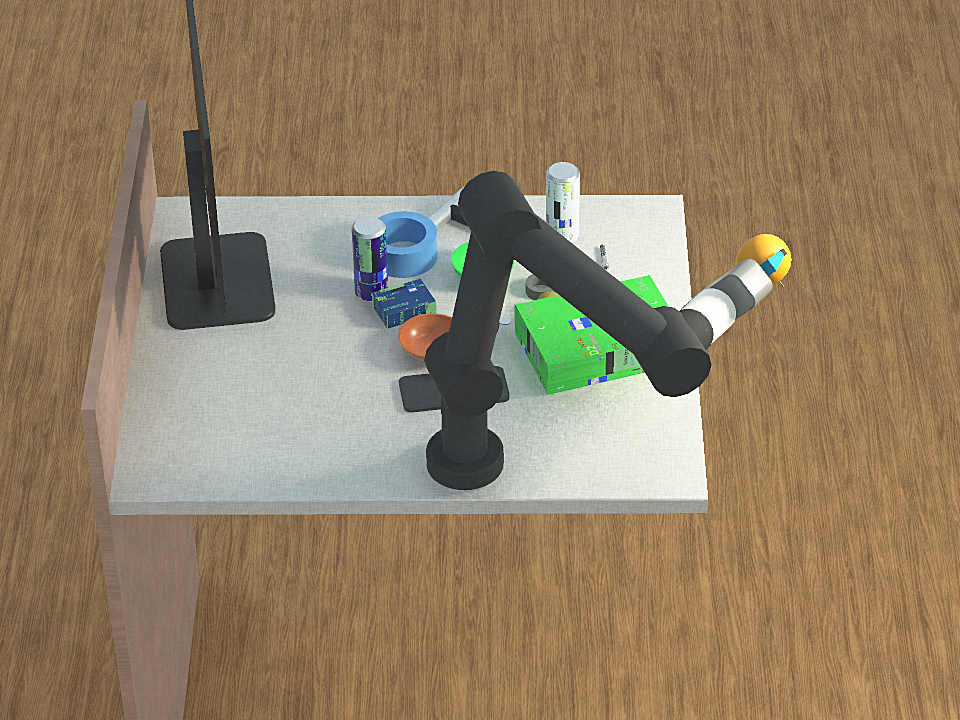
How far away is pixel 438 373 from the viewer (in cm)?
383.7

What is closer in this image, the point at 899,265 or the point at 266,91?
the point at 899,265

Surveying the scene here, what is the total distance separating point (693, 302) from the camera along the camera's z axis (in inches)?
148.81

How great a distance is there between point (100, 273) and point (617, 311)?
2305 mm

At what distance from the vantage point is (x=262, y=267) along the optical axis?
4316mm

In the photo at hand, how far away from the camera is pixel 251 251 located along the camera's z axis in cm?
434.7

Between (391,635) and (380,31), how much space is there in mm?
1953

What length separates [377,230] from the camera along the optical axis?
4185mm

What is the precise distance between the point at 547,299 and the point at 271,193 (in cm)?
189.5

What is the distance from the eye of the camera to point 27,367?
5.533 meters

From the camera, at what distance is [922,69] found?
20.657 ft

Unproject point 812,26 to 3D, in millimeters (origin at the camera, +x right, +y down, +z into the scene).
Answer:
(788, -790, 6434)

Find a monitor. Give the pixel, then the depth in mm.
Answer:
(195, 252), 4225 mm

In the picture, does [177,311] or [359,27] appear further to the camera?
[359,27]

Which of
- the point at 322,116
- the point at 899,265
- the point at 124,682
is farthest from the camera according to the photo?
the point at 322,116

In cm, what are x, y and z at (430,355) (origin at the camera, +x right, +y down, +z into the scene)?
(-7.0, -0.6, 386.3)

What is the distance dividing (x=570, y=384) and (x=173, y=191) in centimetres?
208.4

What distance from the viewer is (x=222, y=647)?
16.217 feet
